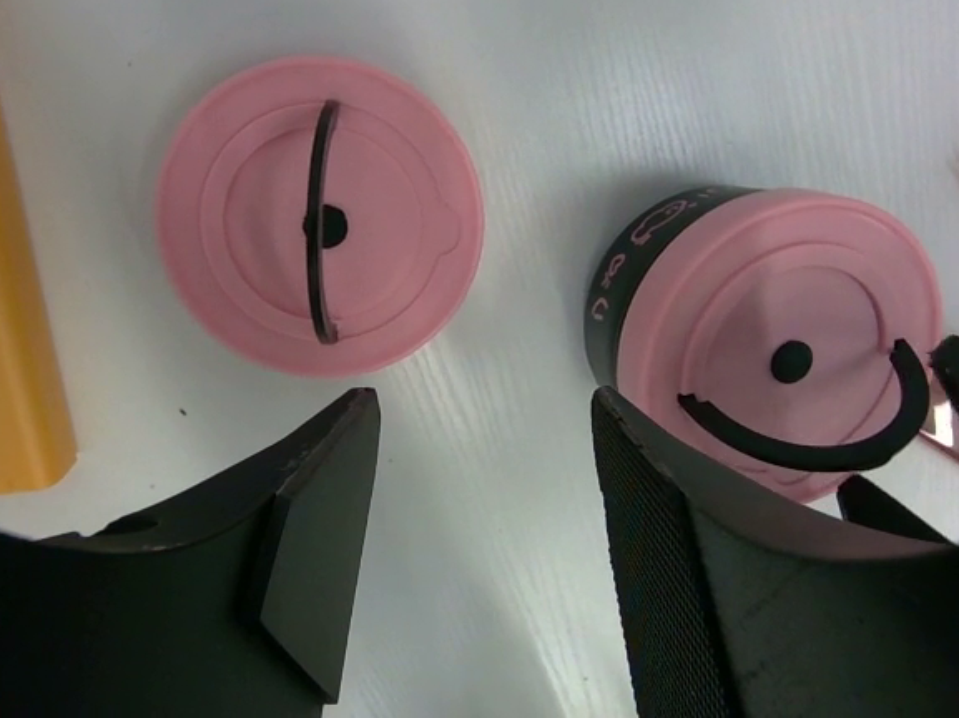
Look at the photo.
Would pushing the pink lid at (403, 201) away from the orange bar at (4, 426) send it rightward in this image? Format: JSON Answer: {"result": "yes"}
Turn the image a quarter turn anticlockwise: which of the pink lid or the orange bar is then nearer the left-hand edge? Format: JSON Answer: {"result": "the pink lid"}
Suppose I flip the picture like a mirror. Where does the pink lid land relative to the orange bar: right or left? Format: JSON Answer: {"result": "left"}
